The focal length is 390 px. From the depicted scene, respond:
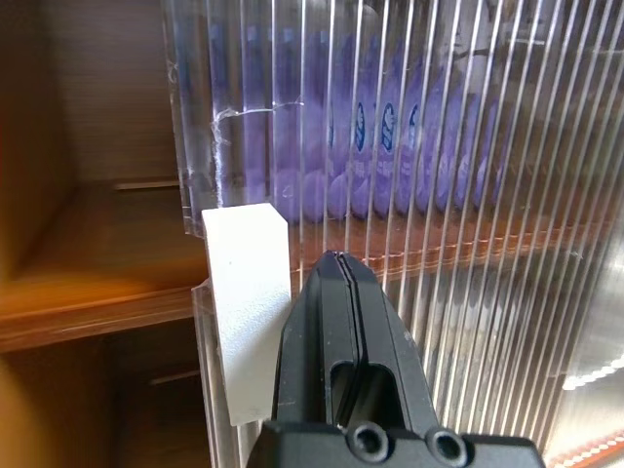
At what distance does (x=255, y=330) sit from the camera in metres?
0.09

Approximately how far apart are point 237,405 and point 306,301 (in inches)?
1.40

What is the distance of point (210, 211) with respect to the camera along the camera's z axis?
9.2 cm

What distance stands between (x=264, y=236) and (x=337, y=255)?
21 millimetres

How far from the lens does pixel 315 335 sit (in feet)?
0.24

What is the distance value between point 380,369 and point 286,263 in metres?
0.03

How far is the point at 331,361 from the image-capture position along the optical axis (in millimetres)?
73

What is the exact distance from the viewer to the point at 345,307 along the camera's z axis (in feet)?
0.26

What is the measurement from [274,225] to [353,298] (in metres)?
0.02

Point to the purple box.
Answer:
[389, 128]

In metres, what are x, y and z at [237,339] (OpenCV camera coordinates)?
(-0.017, 0.024, 0.088)

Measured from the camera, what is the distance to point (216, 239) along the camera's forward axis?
89 mm

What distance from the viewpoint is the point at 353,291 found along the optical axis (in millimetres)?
84

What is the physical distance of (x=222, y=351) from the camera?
8.8 centimetres

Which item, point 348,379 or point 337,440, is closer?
point 337,440

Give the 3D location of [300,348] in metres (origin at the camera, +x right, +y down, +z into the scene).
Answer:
(-0.002, 0.022, 0.073)

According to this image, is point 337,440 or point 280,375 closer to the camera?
point 337,440
